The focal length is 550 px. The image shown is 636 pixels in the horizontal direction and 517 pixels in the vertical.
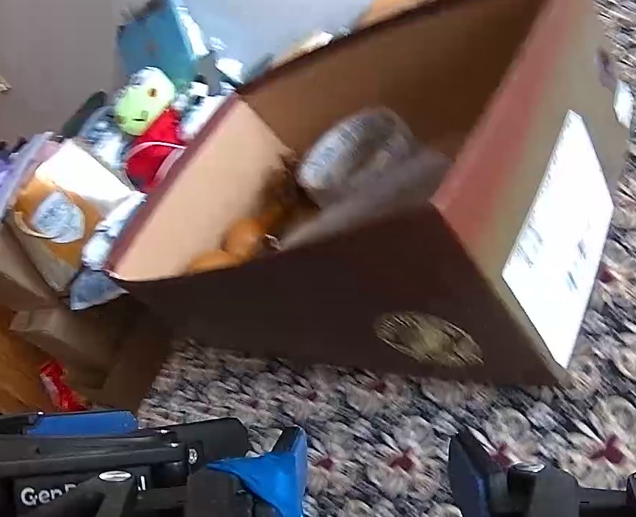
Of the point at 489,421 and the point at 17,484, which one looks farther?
the point at 489,421

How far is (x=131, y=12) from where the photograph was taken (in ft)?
3.412

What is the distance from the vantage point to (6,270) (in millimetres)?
1108

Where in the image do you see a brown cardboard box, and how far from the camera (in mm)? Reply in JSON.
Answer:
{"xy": [307, 298], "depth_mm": 232}

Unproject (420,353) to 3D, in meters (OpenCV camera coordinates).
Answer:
(0.044, 0.041, 0.232)

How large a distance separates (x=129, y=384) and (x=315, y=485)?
1173mm

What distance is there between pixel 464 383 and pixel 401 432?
40 mm

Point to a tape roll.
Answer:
[355, 155]

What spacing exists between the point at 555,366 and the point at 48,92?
1.650 metres

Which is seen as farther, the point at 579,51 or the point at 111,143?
the point at 111,143

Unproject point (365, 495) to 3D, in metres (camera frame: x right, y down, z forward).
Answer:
(0.021, 0.114, 0.247)

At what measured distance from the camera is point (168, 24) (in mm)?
945

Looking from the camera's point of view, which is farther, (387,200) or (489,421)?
(387,200)

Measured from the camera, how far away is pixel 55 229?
937 millimetres

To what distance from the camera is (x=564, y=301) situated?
0.207 meters

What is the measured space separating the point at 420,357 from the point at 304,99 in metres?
0.282

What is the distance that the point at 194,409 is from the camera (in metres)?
0.392

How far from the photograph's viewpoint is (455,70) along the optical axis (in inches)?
13.78

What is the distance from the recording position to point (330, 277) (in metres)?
0.209
